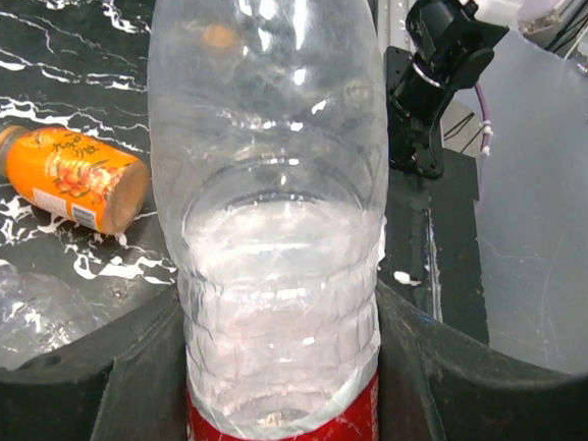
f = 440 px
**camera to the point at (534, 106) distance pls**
24.3 inches

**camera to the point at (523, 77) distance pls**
25.4 inches

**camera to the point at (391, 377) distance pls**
3.9 inches

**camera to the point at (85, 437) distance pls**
2.4 inches

